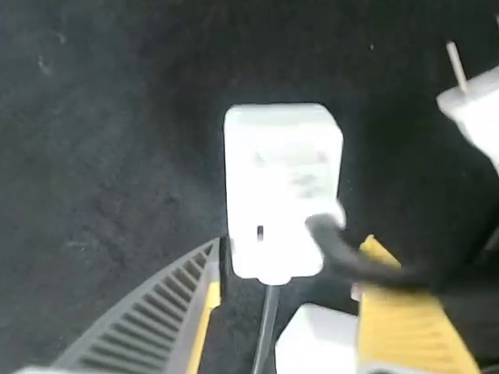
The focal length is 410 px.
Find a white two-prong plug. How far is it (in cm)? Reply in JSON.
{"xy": [496, 110], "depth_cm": 10.6}
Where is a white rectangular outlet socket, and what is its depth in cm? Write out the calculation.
Pixel: (278, 174)
Endpoints: (226, 203), (337, 200)
Apparent size = sqrt((337 - 226)^2 + (203 - 200)^2) = 111 px
Real size ≈ 2.9 cm
Distance = focal length * real size / apparent size = 410 * 2.9 / 111 = 10.7 cm
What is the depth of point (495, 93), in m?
0.103
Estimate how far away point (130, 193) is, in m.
0.129
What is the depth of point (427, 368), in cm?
7.3
